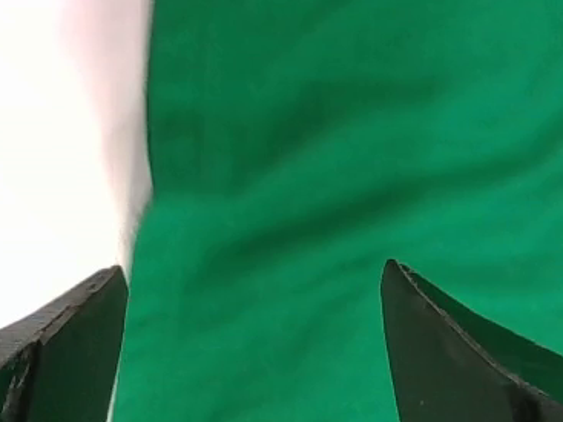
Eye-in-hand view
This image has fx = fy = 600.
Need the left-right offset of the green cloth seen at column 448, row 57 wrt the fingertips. right by 74 mm
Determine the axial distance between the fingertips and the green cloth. 105 mm
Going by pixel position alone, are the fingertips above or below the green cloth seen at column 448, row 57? below
